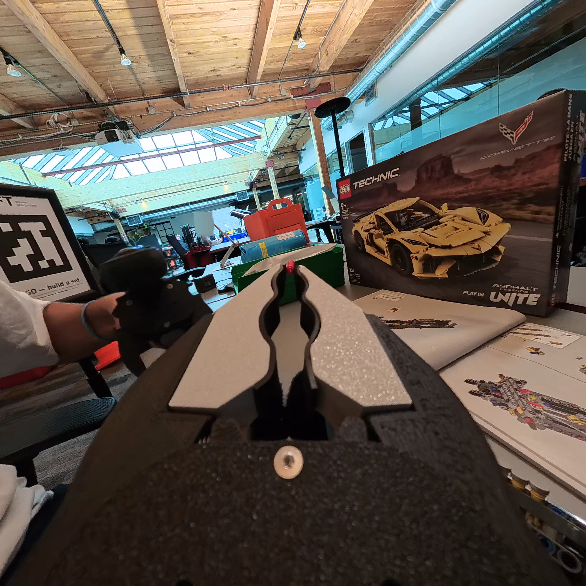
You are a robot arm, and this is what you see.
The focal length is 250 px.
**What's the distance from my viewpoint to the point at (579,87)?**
2.543 m

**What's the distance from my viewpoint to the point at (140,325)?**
0.245 m

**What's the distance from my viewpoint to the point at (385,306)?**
0.479 m

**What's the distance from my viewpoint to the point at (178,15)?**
2.954 m

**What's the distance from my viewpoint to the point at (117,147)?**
4.016 m

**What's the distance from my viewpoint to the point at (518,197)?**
0.313 m

